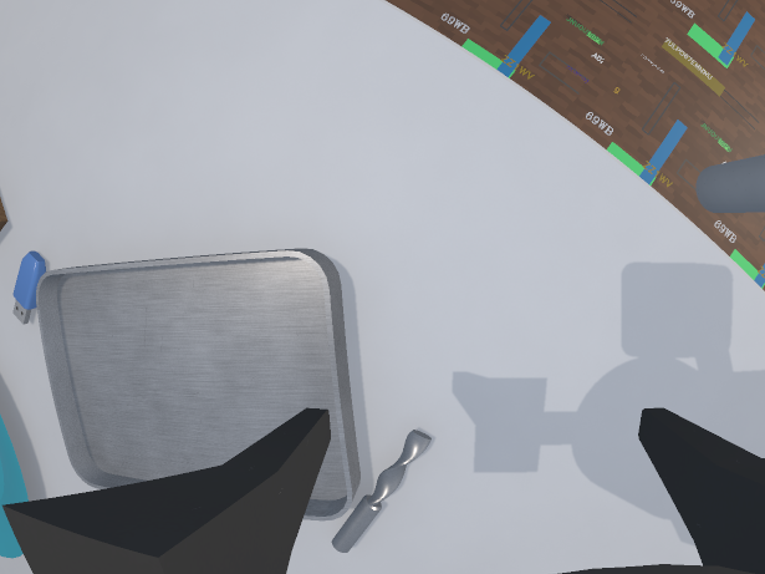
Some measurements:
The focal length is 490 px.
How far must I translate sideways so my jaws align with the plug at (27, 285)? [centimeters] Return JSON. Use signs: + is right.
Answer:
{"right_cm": -24.0}
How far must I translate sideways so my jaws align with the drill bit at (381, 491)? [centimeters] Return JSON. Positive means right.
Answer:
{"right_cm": -4.0}
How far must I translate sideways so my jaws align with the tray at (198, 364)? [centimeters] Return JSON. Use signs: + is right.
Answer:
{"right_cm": -12.6}
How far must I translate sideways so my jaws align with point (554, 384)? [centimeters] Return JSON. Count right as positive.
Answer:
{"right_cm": 3.5}
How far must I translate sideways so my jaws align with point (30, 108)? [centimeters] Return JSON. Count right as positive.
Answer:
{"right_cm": -25.1}
